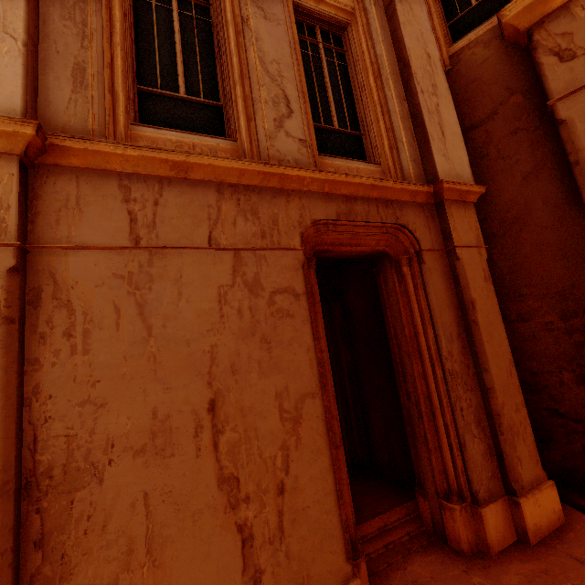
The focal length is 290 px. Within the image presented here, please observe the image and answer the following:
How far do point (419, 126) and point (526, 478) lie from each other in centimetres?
504

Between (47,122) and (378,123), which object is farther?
(378,123)

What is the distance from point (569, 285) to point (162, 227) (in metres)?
5.84

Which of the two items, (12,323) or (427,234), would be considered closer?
(12,323)

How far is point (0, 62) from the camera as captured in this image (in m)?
2.30

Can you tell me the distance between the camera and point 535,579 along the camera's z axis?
298 cm

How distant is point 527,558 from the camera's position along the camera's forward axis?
3242mm

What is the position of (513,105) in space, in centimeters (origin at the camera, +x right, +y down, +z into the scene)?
(386, -327, 512)

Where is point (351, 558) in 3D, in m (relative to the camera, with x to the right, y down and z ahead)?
(0.58, 2.59, 2.86)

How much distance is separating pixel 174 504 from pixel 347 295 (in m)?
4.43

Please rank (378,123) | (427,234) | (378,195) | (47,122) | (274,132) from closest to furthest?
(47,122), (274,132), (378,195), (427,234), (378,123)

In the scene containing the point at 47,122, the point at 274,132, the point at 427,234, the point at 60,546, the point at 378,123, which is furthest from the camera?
the point at 378,123

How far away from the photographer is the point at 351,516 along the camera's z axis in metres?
2.99

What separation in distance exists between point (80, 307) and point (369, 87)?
16.9 feet

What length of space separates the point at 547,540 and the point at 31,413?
547cm

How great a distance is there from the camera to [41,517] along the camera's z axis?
6.53 ft

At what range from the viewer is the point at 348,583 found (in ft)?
8.75

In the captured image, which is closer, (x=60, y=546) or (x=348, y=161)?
(x=60, y=546)

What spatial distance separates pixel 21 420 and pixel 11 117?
2194mm

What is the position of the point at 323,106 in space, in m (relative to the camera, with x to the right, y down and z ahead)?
(0.47, -2.88, 4.53)

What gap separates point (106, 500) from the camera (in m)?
2.14

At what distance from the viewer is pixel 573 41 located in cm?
438

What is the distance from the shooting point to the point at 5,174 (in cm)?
220
